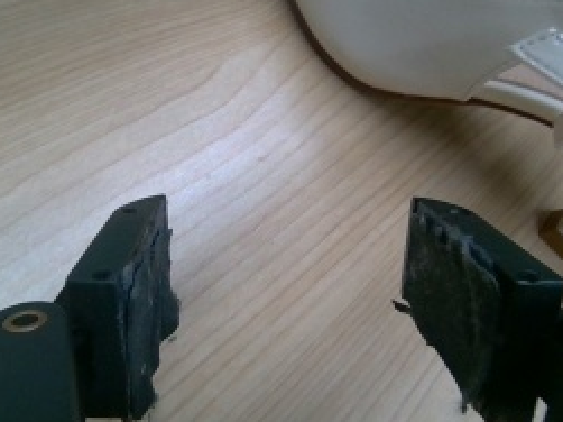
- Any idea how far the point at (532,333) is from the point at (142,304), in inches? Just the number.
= 2.4
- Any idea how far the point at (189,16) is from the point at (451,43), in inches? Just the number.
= 3.4
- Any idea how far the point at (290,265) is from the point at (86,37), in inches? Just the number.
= 3.8
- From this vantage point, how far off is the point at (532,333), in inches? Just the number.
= 3.0
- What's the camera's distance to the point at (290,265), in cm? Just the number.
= 14.9
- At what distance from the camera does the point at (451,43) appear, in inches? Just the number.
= 5.9
